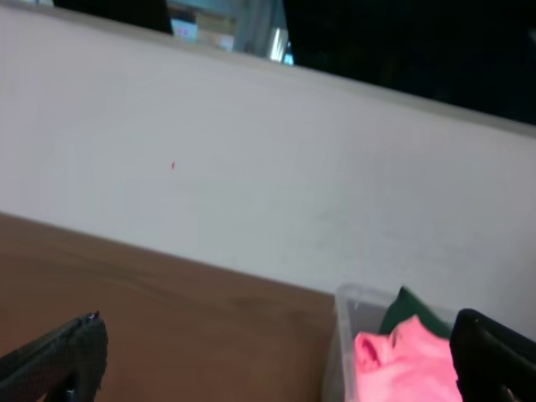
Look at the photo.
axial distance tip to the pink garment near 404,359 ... 14.1cm
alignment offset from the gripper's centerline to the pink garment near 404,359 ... right by 11.3cm and down by 17.8cm
